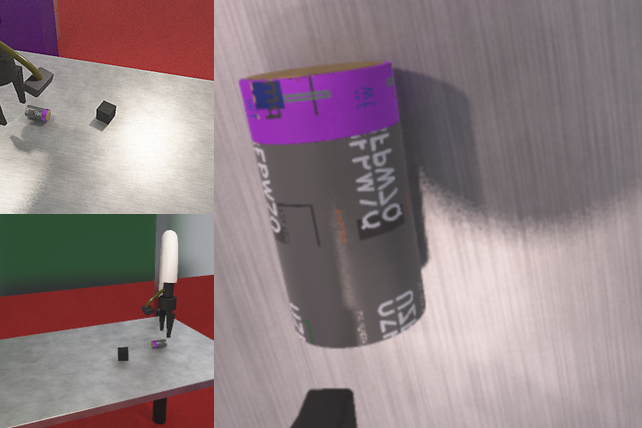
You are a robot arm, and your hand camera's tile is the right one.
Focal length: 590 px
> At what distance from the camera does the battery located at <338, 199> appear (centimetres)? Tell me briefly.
Estimated at 12.5 centimeters.
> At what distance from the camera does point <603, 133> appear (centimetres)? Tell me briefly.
Estimated at 15.0 centimeters.
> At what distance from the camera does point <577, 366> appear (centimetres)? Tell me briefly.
Estimated at 17.2 centimeters.
